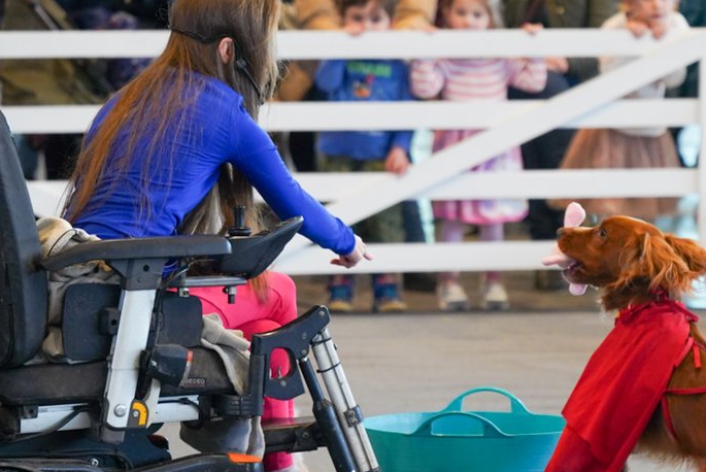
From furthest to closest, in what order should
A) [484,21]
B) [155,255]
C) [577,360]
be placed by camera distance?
[484,21] → [577,360] → [155,255]

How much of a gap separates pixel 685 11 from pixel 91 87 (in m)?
2.81

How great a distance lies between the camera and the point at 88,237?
7.32 meters

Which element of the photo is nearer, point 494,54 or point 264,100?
point 264,100

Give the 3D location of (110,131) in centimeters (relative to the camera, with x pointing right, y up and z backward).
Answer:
(-49, 21, -771)

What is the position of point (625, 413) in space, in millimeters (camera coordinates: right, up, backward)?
(553, -361, -7714)

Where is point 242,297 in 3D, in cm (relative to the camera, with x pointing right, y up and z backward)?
(-24, -13, -817)

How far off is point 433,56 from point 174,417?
901 centimetres

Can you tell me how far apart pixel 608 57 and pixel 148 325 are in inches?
387

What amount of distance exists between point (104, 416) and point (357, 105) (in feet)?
30.5

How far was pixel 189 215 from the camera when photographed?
26.0ft

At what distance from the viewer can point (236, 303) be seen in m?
8.14

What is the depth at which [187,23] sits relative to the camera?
7.72 metres

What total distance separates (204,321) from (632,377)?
0.90m

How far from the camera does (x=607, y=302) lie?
7.94m

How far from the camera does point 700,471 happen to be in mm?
7713

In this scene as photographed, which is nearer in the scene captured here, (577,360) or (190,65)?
(190,65)

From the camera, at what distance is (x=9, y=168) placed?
707 cm

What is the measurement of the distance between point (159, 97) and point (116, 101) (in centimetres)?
23

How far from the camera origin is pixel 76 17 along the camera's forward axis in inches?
648

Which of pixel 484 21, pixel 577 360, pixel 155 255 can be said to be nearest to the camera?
pixel 155 255

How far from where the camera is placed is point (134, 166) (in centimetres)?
757
